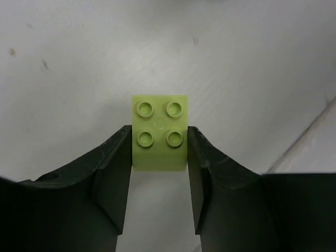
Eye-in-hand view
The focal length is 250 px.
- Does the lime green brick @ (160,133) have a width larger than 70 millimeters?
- no
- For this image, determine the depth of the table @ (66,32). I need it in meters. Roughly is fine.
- Somewhere near 0.20 meters.
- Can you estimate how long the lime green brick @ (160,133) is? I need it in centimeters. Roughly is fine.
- 4 centimeters end to end.
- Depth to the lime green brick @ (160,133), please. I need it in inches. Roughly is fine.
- I'd estimate 5 inches.
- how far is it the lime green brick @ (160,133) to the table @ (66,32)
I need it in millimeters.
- I get 132 millimeters.
